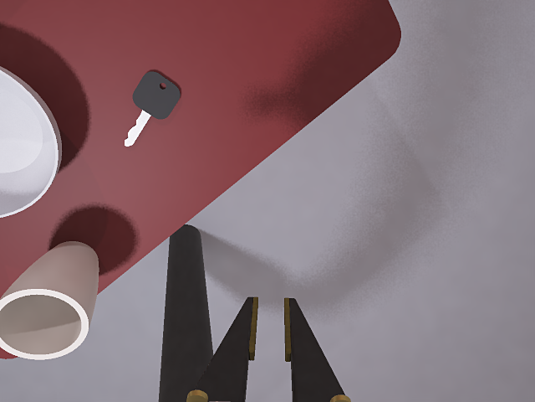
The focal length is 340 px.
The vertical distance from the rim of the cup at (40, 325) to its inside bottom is 6.3 cm.
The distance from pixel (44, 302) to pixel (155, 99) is 15.0 cm.
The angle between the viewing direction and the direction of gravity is 26°.
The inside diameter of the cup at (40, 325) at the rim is 4.1 cm.
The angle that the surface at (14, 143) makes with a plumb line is 90°.
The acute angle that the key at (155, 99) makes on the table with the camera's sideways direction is 53°.
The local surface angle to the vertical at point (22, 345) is 1°.
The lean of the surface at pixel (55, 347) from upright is 1°.
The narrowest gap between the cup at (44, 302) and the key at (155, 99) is 7.6 cm.
